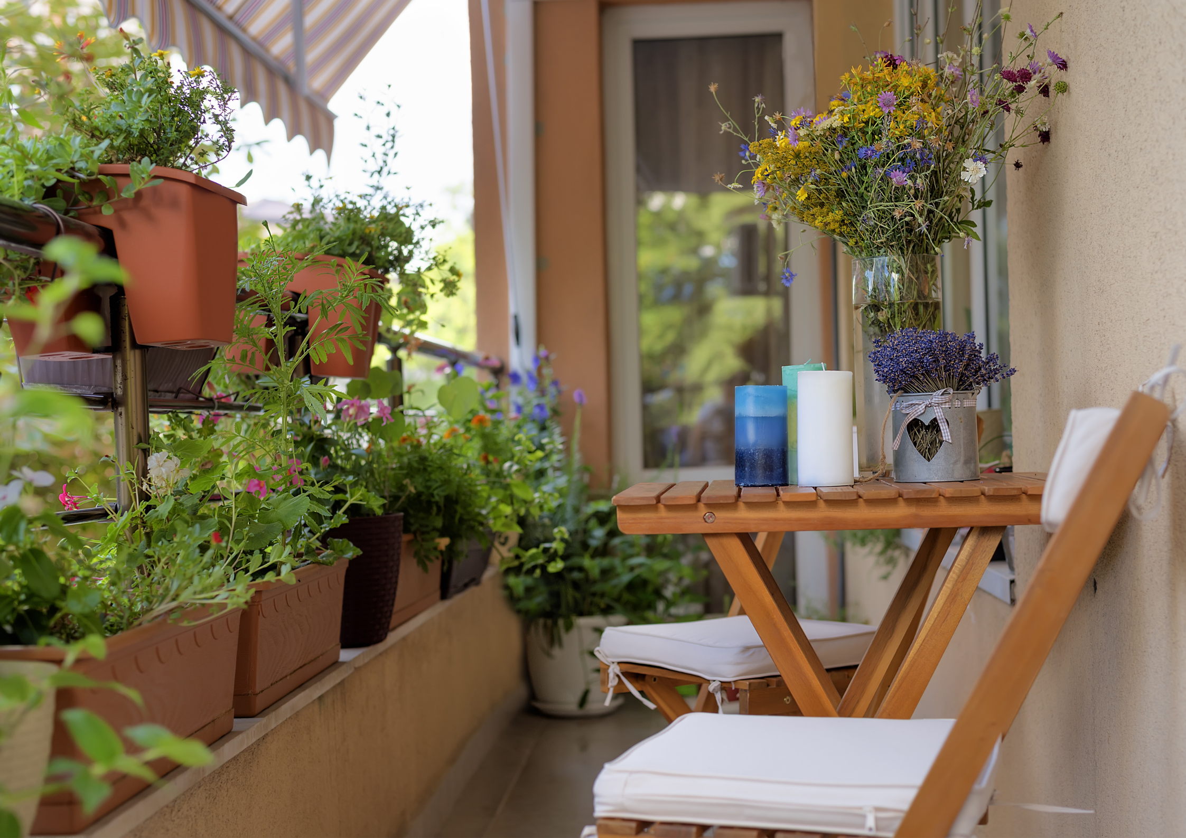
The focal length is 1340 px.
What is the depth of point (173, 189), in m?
1.57
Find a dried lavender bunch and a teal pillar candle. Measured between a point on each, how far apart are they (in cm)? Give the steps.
Dried lavender bunch: pixel (933, 361), depth ≈ 170.1 cm
Teal pillar candle: pixel (795, 414), depth ≈ 180.0 cm
Offset across the image ≈ 17.5 cm
Depth offset = 180.0 - 170.1 = 9.9 cm
Distance = √(offset across the image² + depth offset²) = √(17.5² + 9.9²) = 20.1 cm
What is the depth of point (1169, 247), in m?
1.49
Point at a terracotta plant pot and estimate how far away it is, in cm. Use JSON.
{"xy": [176, 255], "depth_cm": 157.8}
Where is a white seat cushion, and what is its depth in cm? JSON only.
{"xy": [728, 645], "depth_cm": 195.8}
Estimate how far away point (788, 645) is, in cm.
166.1
